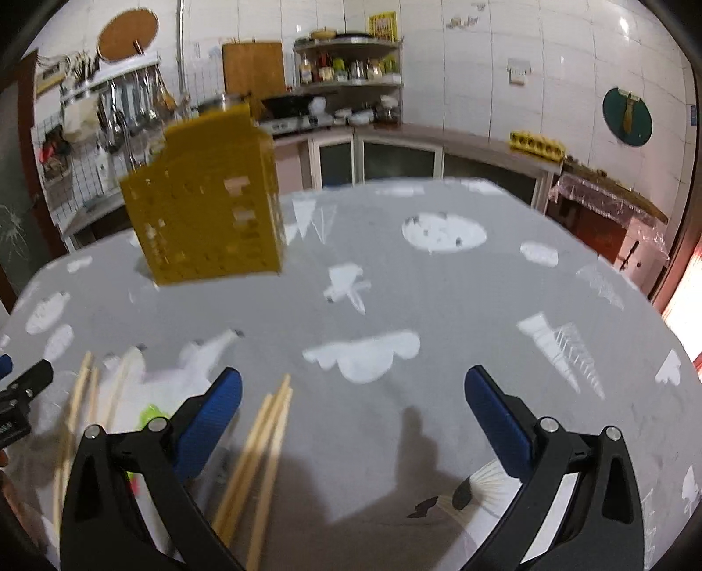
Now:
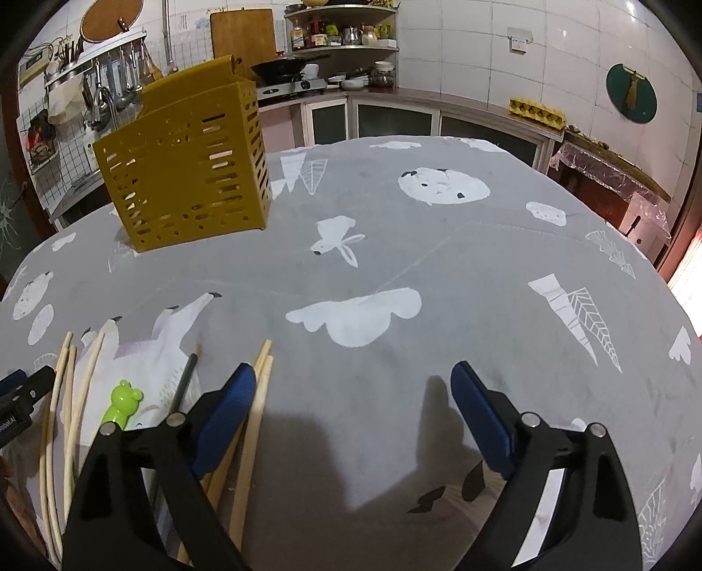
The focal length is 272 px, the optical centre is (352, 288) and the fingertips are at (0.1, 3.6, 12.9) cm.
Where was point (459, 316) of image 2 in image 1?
[453, 355]
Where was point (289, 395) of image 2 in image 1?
[307, 421]
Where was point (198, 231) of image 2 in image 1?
[218, 271]
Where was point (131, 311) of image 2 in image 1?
[157, 343]
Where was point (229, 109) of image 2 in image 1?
[250, 162]
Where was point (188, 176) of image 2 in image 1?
[209, 220]
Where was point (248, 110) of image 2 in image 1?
[267, 163]
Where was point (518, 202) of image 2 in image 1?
[513, 244]
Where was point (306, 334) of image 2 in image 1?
[320, 371]
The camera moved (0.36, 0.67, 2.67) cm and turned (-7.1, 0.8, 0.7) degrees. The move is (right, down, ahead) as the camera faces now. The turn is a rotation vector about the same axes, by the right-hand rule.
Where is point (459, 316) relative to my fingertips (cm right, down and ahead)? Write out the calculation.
Match in image 1: (453, 355)
Lens distortion: too large to triangulate
Depth by eye ≈ 15.4 cm
Right of the camera ≈ 6.4 cm
Down from the camera ≈ 1.7 cm
Offset = (right, down, depth) - fingertips = (6.4, 1.7, 15.4) - (0.1, 3.6, 12.9) = (6.3, -1.9, 2.5) cm
Would closing now pinch that exact spot? no
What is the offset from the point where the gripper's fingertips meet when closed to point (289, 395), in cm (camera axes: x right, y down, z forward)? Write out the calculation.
Match in image 1: (307, 421)
Lens distortion: small
Without the rotation = (307, 421) rotated by (7.1, -0.8, -0.7) degrees = (307, 382)
Parallax in x = 307 - 289 = 18 px
Pixels from centre = 307 - 352 = -45 px
Depth = (focal length * move right - pixels from centre * move ahead) / parallax = (272 * 0.36 - (-45) * 2.67) / 18 = (97.92 - (-120.15)) / 18 = 218.07 / 18 = 12.1 cm
Right of the camera ≈ -3.0 cm
Down from the camera ≈ 5.1 cm
Offset = (right, down, depth) - fingertips = (-3.0, 5.1, 12.1) - (0.1, 3.6, 12.9) = (-3.1, 1.5, -0.8) cm
Would closing now pinch that exact spot? maybe
